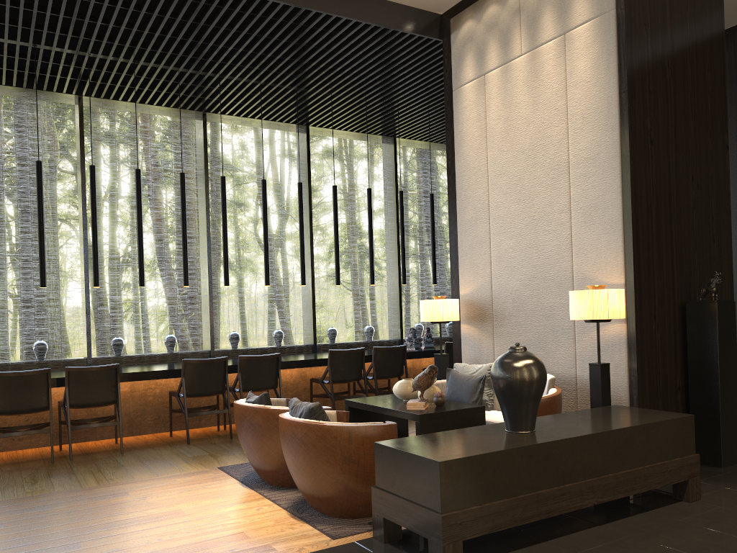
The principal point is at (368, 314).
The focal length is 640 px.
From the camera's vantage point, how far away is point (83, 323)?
307 inches

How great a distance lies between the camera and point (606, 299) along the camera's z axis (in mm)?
4380

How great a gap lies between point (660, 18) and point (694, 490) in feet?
11.2

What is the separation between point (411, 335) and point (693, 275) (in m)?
3.94

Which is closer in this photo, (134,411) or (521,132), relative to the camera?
(521,132)

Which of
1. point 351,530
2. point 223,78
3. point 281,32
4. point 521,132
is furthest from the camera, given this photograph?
point 223,78

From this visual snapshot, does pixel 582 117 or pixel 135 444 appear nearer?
pixel 582 117

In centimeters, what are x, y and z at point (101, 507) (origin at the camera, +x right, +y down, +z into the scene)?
(-175, 126, 416)

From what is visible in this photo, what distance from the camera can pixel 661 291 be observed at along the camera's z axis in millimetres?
4733

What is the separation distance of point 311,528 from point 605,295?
98.1 inches

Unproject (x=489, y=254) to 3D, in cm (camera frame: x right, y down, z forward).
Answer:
(113, -55, 592)

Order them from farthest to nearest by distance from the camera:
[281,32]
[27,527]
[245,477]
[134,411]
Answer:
[134,411] → [281,32] → [245,477] → [27,527]

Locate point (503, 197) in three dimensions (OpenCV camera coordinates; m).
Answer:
(1.22, -1.05, 5.74)

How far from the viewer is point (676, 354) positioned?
481 centimetres

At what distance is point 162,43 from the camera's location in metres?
6.27

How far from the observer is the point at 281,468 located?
442 cm

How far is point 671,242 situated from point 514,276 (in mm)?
1314

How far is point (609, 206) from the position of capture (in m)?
4.77

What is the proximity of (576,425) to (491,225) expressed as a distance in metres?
2.66

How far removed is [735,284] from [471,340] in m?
3.16

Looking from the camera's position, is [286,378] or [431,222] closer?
[286,378]

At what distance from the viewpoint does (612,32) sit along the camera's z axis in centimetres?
469

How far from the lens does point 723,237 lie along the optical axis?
5.16 metres
